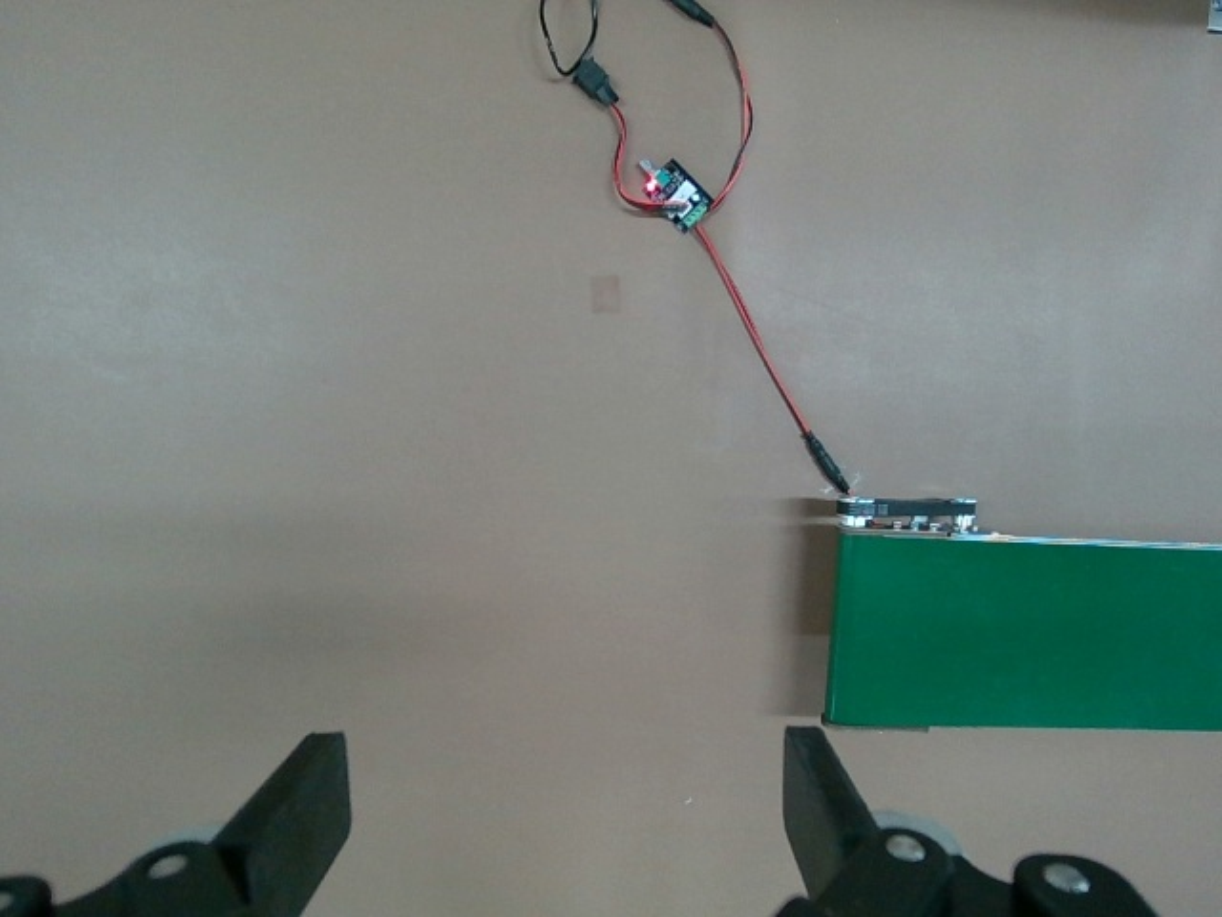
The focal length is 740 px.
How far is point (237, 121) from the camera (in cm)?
57.3
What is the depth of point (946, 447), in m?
0.626
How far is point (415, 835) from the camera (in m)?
0.632
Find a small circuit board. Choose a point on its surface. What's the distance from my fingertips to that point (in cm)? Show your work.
Where the fingertips would meet: at (570, 746), depth ≈ 16.4 cm
Small circuit board: at (673, 186), depth ≈ 58.8 cm
Ahead = object depth − fingertip depth = 58.8 − 16.4 = 42.4 cm
Right of the fingertips ≈ 5.5 cm
Down from the fingertips ≈ -28.5 cm
Distance = √(ahead² + right² + down²) = √(42.4² + 5.5² + (-28.5)²) = 51.4 cm
